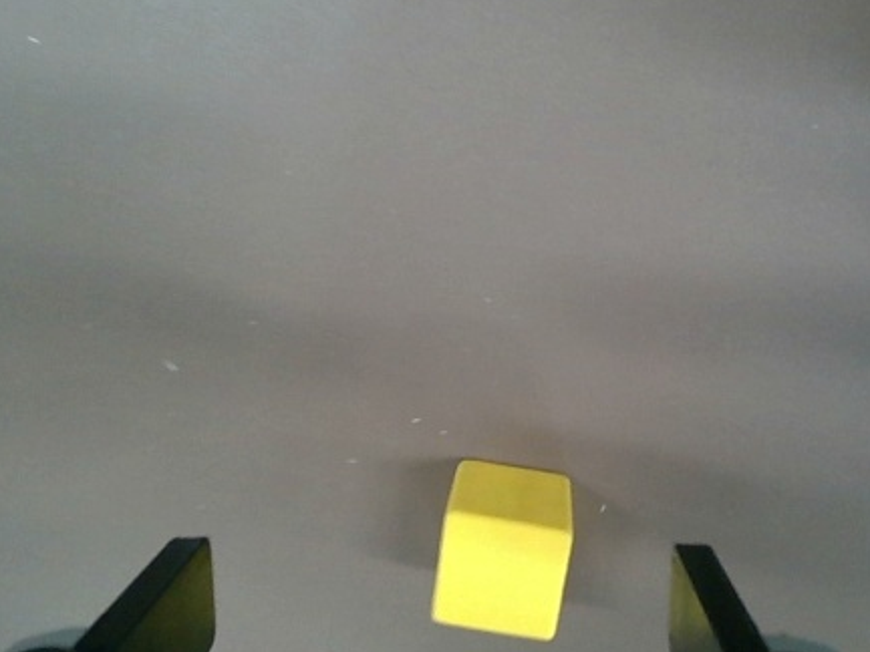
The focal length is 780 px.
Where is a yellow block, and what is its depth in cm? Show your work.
Location: (506, 528)
Opposite edges: (491, 630), (519, 467)
Apparent size = sqrt((519 - 491)^2 + (630 - 467)^2) = 165 px
True size: about 6.6 cm
Depth = focal length * true size / apparent size = 780 * 6.6 / 165 = 31.2 cm
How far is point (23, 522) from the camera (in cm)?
36.5
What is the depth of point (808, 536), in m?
0.345
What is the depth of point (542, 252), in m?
0.322
